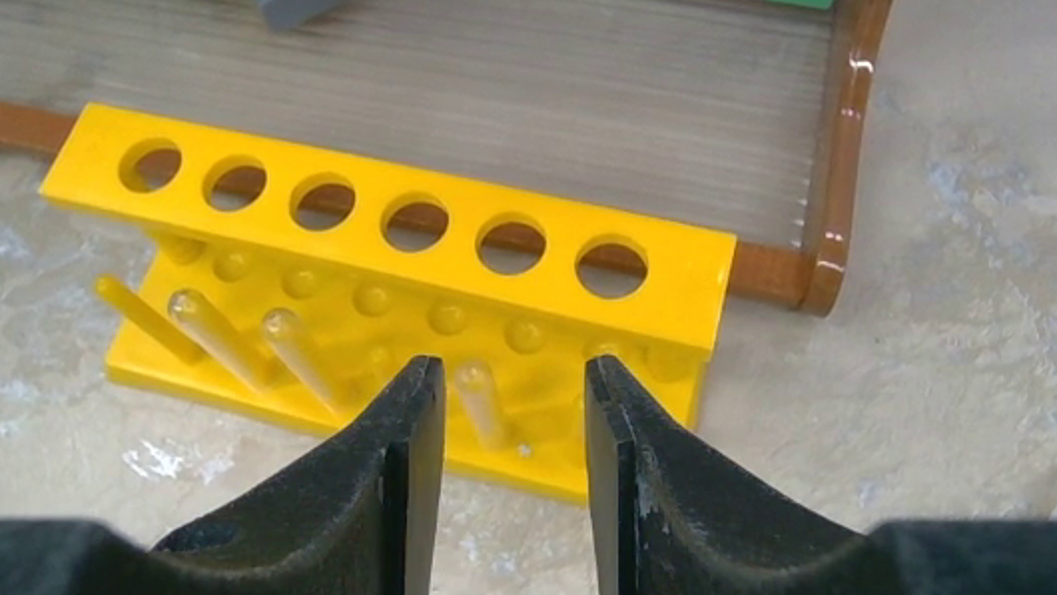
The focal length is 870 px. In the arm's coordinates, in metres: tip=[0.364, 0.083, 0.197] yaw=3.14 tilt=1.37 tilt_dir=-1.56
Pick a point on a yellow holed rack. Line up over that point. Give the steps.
Yellow holed rack: at (280, 318)
Going straight down, the gripper lands at: (565, 556)
Gap right in the image ≈ -0.081 m
Gap up in the image ≈ 0.056 m
Image right, in the arm's axes = (cos(yaw), sin(yaw)) = (cos(3.14), sin(3.14)) = (-1.000, 0.002)
Image up, in the arm's axes = (-sin(yaw), cos(yaw)) = (-0.002, -1.000)
Move = gap right · image right + gap up · image up = -0.081 · (-1.000, 0.002) + 0.056 · (-0.002, -1.000) = (0.081, -0.056) m
New position = tip + move = (0.364, 0.083) + (0.081, -0.056) = (0.445, 0.027) m
Length of the move = √(0.081² + (-0.056)²) = 0.098 m
Lined up to begin with (within 0.02 m)? 0.098 ≥ 0.02, so no
